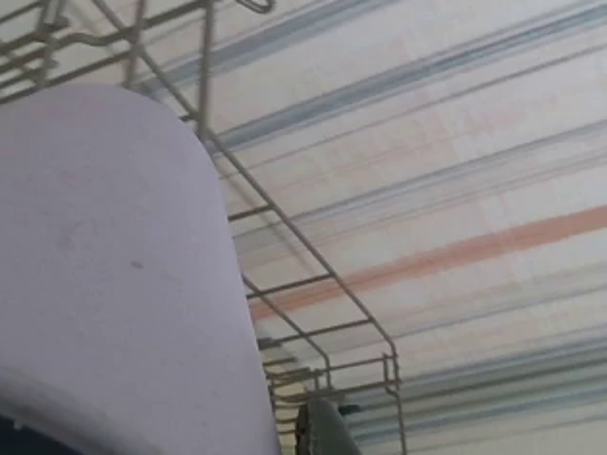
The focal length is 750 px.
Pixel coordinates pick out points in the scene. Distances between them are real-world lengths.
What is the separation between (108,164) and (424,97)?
0.513 metres

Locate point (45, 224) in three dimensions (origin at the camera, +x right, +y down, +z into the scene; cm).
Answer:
(-3.0, 0.0, 8.5)

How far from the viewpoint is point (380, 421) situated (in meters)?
1.059

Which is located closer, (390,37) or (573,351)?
(390,37)

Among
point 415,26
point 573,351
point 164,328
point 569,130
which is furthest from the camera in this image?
point 573,351

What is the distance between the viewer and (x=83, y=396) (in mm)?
61

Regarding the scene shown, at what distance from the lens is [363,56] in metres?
0.565

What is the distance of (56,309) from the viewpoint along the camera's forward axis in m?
0.070

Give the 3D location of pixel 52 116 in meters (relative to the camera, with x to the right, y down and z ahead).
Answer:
(-0.043, -0.019, 0.127)

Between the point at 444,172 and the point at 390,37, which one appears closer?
the point at 390,37

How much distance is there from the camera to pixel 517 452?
0.979m

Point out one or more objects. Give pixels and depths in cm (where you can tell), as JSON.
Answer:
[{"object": "lavender cup", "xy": [43, 297], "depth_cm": 7.1}, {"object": "dish rack", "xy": [207, 66]}]

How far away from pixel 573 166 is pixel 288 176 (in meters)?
0.257

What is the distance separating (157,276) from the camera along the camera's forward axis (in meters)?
0.090

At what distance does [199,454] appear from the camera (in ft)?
0.219

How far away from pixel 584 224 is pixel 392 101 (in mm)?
277

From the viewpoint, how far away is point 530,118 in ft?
2.070

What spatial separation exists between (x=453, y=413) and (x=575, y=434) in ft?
0.501
